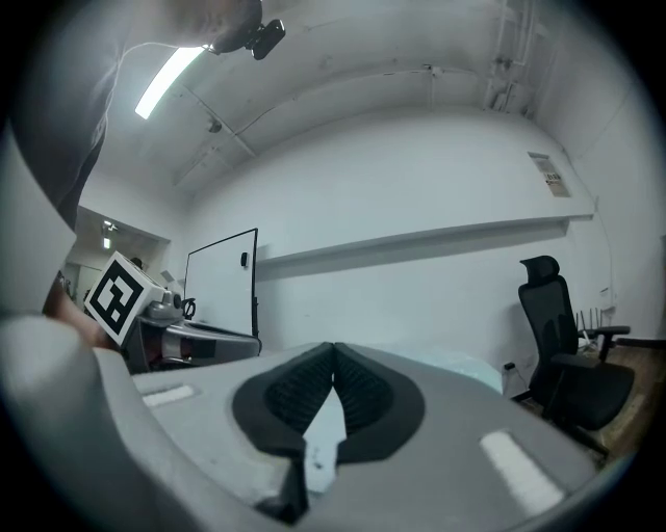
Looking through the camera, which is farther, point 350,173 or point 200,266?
point 200,266

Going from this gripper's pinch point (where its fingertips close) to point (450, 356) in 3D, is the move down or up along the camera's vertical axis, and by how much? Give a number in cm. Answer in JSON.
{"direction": "down", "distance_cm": 39.7}

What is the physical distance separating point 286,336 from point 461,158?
7.259ft

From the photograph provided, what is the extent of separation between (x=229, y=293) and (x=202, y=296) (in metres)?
0.477

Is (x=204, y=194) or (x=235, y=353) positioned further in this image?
(x=204, y=194)

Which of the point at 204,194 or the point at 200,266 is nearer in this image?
the point at 200,266

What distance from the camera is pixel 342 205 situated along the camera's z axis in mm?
1220

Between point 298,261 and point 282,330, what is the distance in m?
0.647

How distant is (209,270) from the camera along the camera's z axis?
134.7cm

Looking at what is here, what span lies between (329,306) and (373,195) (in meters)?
0.946

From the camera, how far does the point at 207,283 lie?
132.4 cm

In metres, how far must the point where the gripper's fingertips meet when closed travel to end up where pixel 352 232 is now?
1.086

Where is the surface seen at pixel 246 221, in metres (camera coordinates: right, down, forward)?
(-0.957, -0.466, 1.538)

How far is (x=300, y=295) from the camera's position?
4.371 ft

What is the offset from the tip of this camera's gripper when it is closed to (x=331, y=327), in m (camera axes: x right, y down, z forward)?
(-0.019, 0.448, 1.089)

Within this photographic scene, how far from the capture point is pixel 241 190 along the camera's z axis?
1.712 m

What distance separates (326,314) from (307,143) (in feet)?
6.076

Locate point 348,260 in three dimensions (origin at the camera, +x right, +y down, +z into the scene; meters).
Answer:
(0.109, -0.037, 1.277)

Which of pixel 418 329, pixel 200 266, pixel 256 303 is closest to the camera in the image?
pixel 418 329

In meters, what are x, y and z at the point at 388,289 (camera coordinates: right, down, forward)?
(0.404, 0.184, 1.136)

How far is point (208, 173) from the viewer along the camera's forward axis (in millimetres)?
1886

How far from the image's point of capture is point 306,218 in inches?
50.93

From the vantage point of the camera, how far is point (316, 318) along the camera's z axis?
4.087ft

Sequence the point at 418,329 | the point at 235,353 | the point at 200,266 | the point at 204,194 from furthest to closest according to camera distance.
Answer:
the point at 204,194
the point at 200,266
the point at 418,329
the point at 235,353

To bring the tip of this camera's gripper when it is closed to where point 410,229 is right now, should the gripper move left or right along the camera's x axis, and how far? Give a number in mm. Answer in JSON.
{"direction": "right", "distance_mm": 535}

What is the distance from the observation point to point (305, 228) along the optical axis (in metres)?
1.273

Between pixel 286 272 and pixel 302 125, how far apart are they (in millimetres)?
1786
